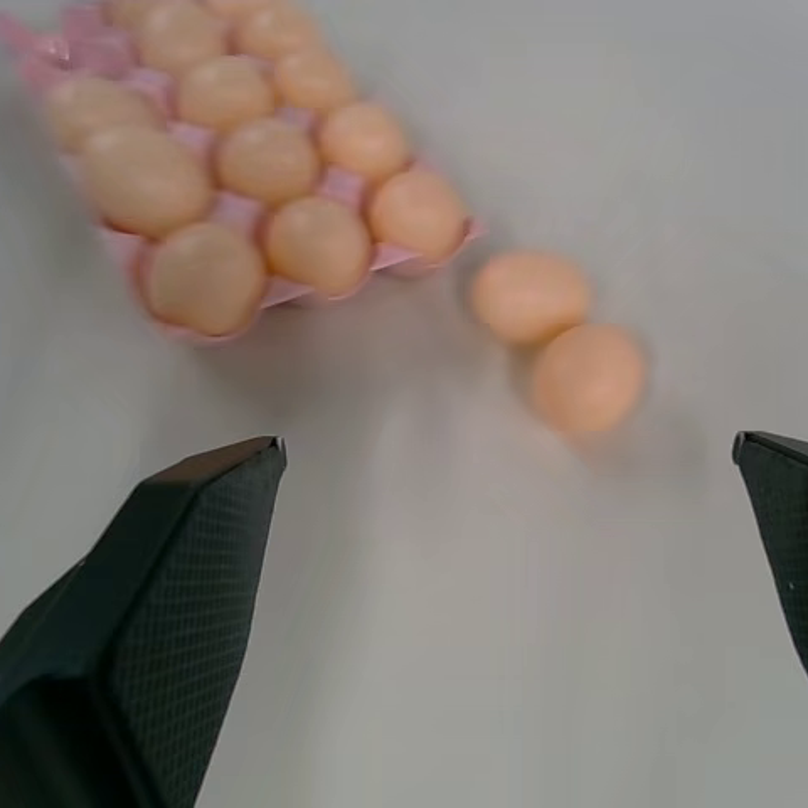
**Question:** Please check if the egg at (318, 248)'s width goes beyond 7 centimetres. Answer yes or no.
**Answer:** no

